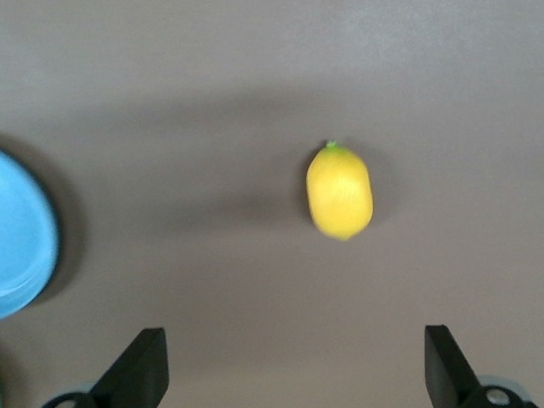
- How far ahead of your fingertips is the lemon seen at (340, 193), counting only the way the gripper faces? Reply in plain English.
- Roughly 237 mm ahead of the tips.
- Which way should the end effector shift to line up with the lemon seen at (340, 193), left or right? Reply in plain English.
- right
- State the up/down offset of the lemon seen at (340, 193) from the gripper's pointing line in the gripper's own frame. Reply in plain English.
- That's 14 mm up, gripper frame.
